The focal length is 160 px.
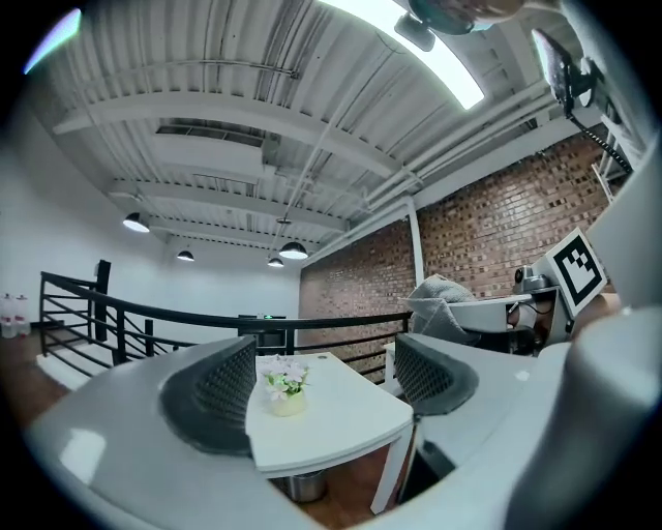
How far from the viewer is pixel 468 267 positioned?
138.6 cm

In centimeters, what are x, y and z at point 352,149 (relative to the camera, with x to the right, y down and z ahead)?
(23.3, -123.6, 149.7)

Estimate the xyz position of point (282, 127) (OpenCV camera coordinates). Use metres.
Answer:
(-0.473, -1.320, 1.224)

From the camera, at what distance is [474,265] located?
132.3 centimetres

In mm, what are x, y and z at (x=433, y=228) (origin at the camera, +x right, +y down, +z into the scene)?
(1359, -443, 1825)

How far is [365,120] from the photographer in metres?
1.379

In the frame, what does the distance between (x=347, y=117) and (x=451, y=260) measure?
2026mm

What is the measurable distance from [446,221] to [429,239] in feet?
1.057

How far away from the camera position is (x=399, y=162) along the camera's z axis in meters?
1.916

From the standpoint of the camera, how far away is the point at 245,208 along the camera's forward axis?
2.711 metres

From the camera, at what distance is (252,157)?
1528 millimetres

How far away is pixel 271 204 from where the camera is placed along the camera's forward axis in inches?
116.74

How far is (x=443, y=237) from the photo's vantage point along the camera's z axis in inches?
66.78

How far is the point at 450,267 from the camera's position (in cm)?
157.3
